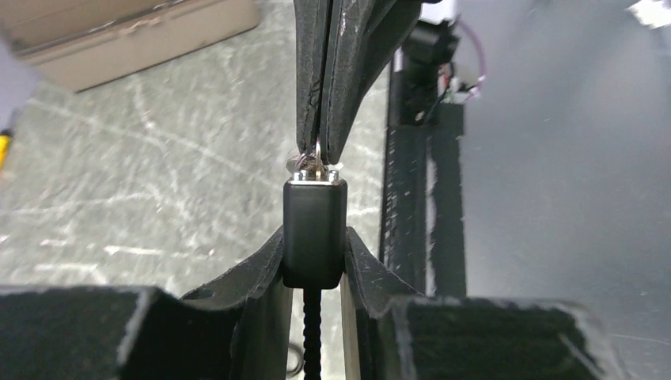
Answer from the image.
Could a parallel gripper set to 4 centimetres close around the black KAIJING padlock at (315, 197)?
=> Yes.
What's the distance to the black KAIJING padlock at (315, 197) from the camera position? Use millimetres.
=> About 99 millimetres.
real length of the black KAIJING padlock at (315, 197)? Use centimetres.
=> About 3.2 centimetres.
